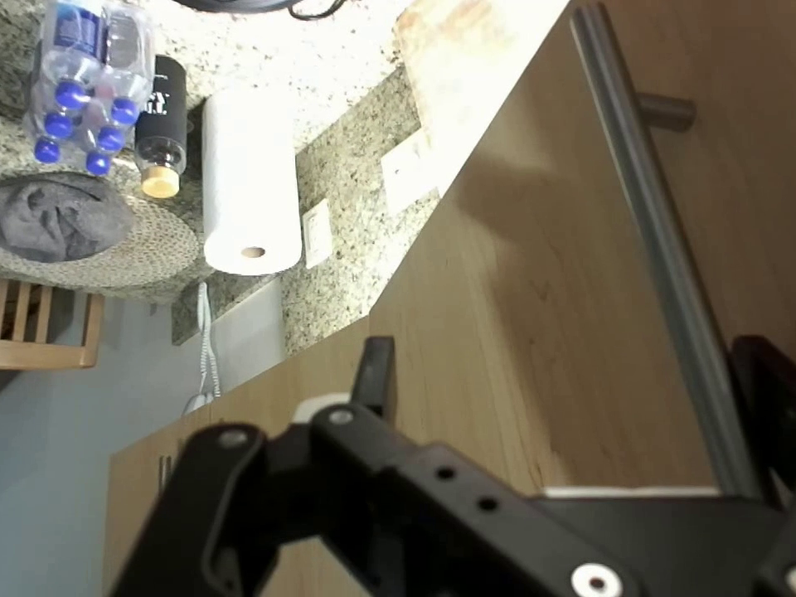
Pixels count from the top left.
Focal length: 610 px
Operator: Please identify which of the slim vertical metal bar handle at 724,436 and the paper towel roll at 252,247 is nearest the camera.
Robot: the slim vertical metal bar handle
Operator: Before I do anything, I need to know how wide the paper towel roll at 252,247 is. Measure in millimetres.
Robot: about 151 mm
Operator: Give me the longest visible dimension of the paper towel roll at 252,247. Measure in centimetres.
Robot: about 32.4 cm
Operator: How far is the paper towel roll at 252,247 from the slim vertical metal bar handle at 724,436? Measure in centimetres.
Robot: about 97.2 cm
